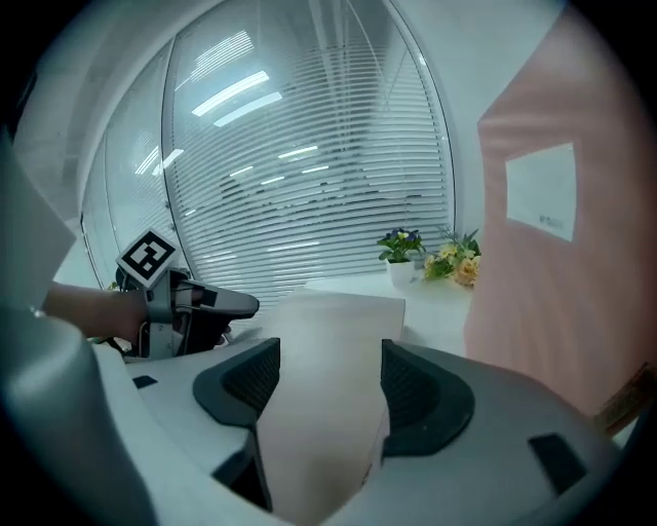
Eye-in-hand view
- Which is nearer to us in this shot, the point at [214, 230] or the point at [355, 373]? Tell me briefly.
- Should be the point at [355, 373].
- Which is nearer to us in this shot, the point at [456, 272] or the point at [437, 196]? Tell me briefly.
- Should be the point at [456, 272].
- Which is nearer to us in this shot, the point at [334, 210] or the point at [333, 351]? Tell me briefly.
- Should be the point at [333, 351].
